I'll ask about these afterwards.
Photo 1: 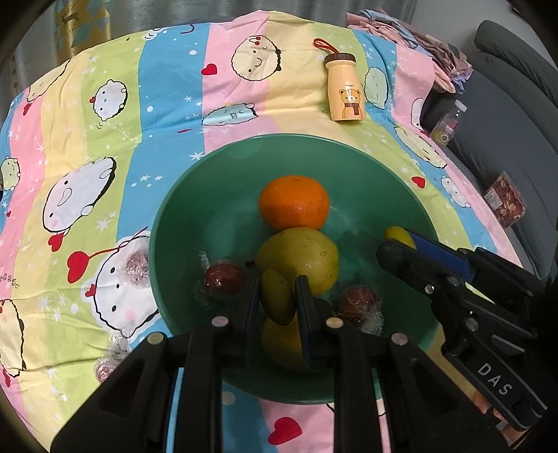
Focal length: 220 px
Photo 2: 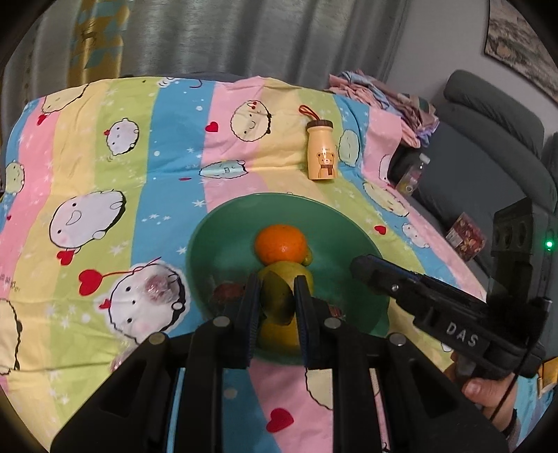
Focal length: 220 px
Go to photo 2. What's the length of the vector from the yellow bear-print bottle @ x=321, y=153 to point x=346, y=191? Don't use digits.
eleven centimetres
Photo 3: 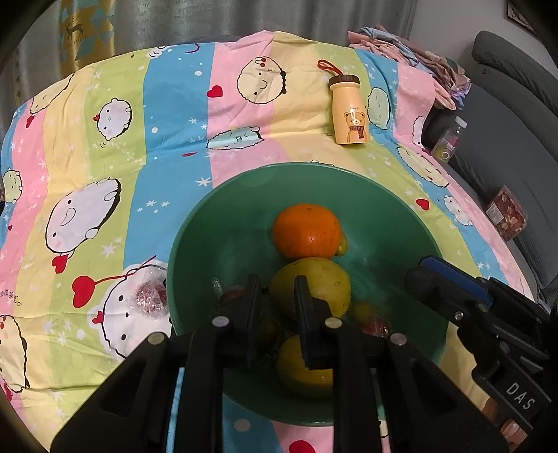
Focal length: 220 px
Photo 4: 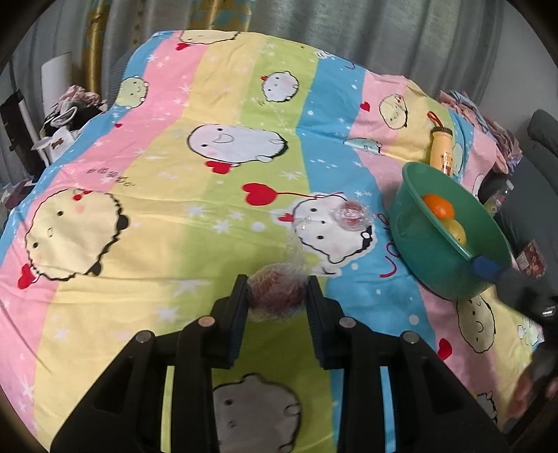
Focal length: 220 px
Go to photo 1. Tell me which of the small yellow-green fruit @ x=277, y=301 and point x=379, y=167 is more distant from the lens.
point x=379, y=167
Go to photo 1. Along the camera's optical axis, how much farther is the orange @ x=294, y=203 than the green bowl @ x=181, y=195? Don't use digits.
three centimetres
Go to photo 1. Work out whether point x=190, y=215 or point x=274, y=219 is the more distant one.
point x=274, y=219
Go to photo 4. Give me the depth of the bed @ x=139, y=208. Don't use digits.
nineteen centimetres
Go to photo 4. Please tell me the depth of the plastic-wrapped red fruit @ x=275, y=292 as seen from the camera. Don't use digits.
ten centimetres
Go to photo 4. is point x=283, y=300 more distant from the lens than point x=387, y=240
nope
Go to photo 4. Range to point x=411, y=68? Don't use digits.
sixty-seven centimetres
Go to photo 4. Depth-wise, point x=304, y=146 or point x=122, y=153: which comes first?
point x=122, y=153
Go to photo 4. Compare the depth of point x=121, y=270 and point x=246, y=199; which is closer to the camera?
point x=121, y=270
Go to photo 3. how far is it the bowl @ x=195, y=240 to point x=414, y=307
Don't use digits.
nineteen centimetres
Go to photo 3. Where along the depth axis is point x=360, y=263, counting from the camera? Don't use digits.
twenty-one centimetres
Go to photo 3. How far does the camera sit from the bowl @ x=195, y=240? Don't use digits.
fifteen centimetres
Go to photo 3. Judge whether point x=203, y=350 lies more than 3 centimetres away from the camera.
yep
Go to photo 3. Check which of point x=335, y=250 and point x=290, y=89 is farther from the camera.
point x=290, y=89
